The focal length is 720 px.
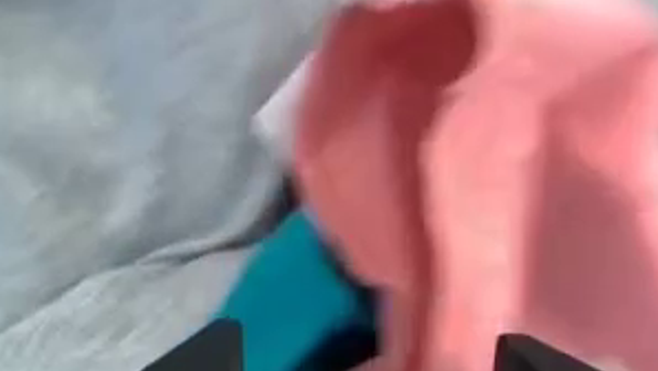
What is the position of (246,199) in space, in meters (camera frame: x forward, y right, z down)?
(0.173, -0.020, 0.004)

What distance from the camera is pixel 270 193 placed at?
0.175 metres

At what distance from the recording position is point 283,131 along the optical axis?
17.2 centimetres

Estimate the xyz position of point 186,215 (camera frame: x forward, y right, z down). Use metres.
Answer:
(0.168, -0.034, 0.007)

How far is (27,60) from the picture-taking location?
0.486ft

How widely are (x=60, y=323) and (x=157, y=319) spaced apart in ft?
0.068

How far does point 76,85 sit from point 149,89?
15mm

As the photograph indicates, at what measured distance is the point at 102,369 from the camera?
0.471 ft

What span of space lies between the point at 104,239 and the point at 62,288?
0.047 feet

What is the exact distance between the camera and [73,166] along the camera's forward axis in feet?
0.512

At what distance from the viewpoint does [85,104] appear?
0.507 ft

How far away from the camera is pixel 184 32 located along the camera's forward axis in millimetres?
157

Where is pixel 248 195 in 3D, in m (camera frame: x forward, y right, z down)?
(0.173, -0.019, 0.003)

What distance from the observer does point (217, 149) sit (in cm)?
16.7

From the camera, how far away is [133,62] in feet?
0.511
